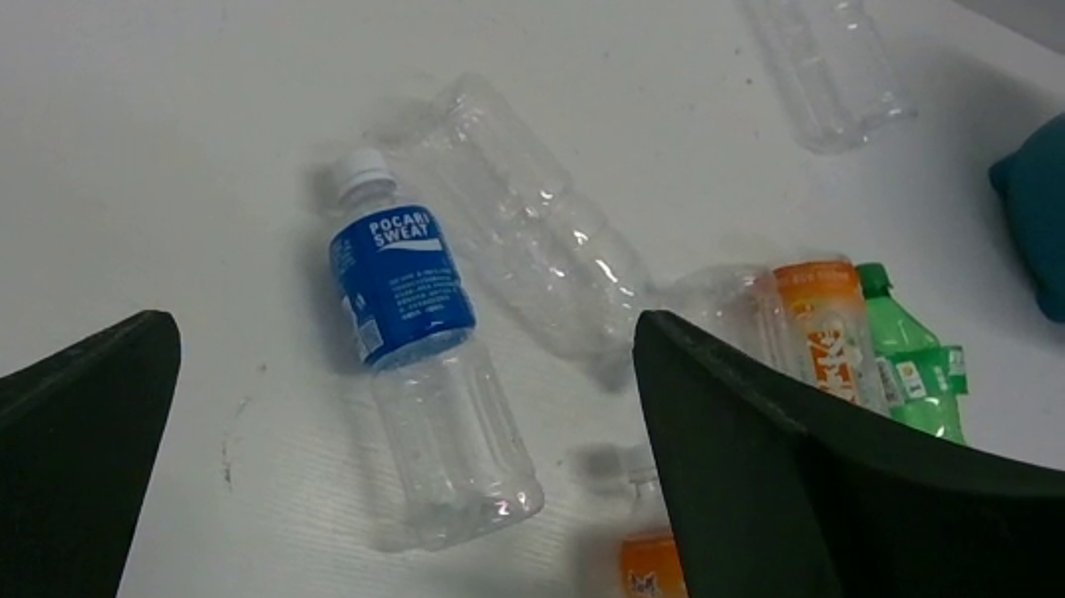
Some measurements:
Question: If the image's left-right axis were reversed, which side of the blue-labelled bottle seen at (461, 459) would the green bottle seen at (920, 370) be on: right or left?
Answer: left

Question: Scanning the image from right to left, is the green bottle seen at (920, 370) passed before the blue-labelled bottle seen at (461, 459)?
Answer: yes

